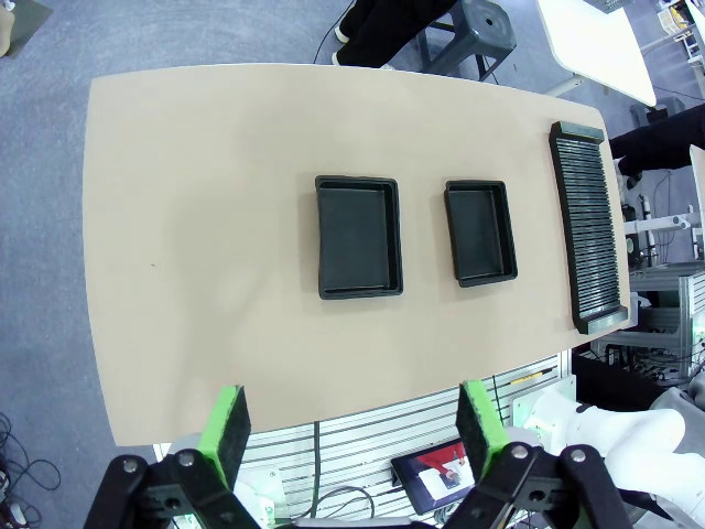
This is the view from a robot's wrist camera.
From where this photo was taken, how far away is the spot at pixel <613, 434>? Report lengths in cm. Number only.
68.0
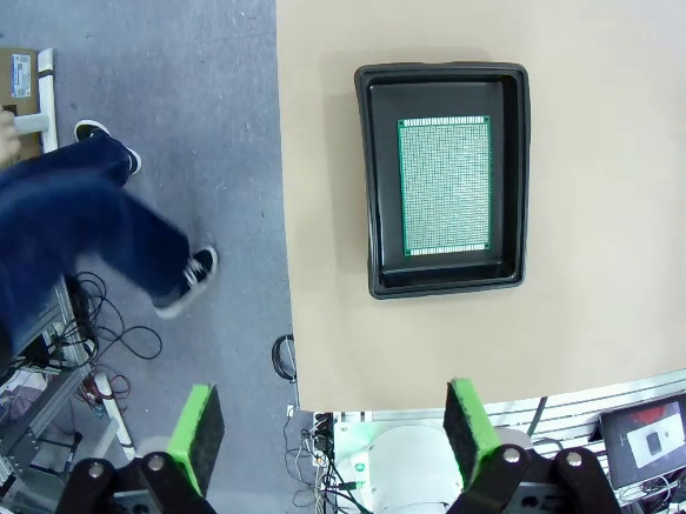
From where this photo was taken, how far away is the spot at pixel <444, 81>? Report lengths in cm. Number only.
31.8
